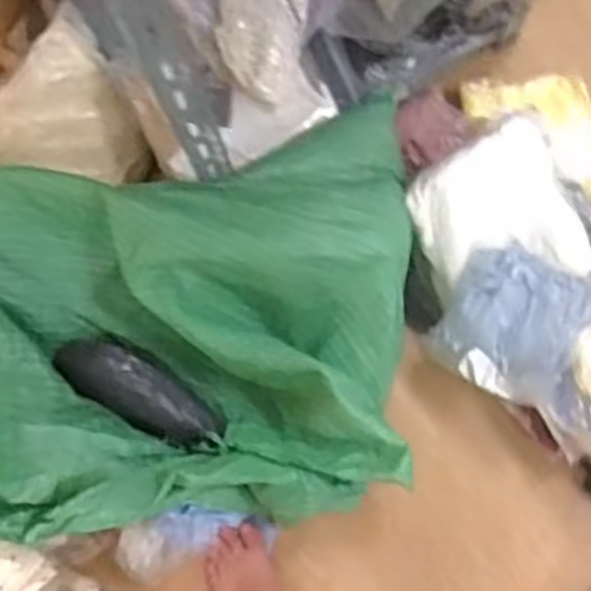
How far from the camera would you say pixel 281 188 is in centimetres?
123.4

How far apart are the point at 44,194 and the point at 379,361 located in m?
0.498

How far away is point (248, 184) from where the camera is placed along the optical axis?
4.013 ft

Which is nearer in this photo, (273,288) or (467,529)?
(273,288)

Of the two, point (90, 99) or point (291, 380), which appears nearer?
point (291, 380)

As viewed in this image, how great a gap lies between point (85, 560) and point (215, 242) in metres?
0.523

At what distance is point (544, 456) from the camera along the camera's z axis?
4.469 feet

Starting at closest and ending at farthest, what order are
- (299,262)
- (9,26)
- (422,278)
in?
(299,262) → (422,278) → (9,26)

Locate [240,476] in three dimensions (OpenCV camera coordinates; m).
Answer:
(-0.078, 0.256, 1.213)

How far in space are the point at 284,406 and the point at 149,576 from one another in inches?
12.64

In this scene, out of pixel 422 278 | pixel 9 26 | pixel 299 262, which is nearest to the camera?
pixel 299 262

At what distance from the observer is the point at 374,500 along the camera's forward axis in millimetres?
1353

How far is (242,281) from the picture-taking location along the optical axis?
1.190 metres

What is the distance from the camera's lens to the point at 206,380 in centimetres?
134.4

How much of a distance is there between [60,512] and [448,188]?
2.320 feet

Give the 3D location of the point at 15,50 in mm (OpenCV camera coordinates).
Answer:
(-403, -352, 1409)

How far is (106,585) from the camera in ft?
4.242

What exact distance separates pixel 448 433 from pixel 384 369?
0.191 m

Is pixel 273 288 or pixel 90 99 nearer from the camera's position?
pixel 273 288

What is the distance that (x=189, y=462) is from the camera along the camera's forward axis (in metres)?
1.239

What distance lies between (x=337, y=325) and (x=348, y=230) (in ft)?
0.437

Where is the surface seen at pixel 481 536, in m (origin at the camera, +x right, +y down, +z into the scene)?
(0.301, 0.393, 1.335)

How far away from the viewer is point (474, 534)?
133.7 cm
